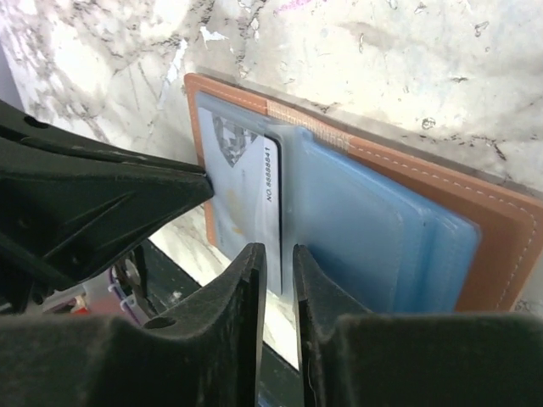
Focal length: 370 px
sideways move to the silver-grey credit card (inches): 0.7 to the left
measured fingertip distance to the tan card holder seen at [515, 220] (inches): 3.3
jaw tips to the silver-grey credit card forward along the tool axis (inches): 1.6
